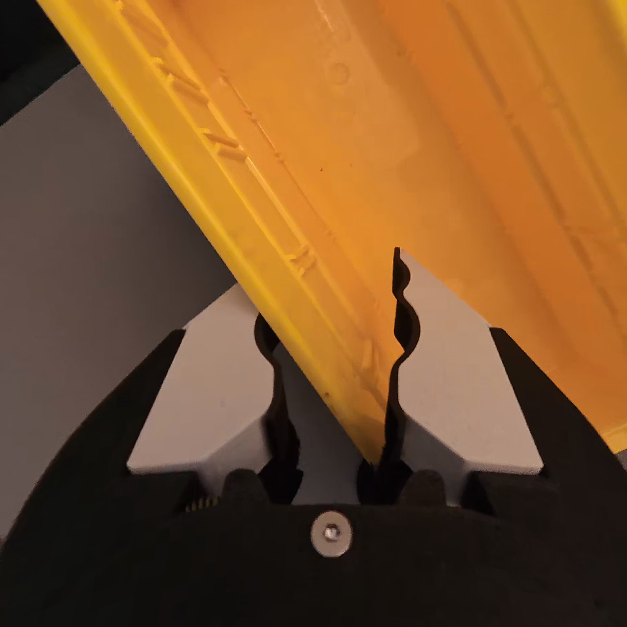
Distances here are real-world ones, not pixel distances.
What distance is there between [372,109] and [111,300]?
0.249 metres

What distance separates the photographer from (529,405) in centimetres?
7.1

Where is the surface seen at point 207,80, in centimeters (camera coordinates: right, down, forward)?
(-4.2, -9.4, 13.9)

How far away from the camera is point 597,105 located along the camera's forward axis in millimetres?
87

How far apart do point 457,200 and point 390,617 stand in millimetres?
178

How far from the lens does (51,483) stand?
2.63 inches

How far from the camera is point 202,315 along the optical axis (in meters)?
0.102

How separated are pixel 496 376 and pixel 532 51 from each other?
0.097 metres

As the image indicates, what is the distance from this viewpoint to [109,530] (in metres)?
0.060

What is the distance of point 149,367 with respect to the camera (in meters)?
0.087

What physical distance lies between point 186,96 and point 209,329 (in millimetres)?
77

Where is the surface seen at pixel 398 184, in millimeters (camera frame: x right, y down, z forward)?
(45, -69, 180)

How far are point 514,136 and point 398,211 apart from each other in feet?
0.220

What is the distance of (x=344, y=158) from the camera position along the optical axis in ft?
0.586

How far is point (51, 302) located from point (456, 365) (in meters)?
0.333

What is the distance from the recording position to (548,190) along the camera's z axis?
12.7cm

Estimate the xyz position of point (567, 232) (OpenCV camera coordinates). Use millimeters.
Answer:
(102, -33, 131)

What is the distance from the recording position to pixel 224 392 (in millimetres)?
79
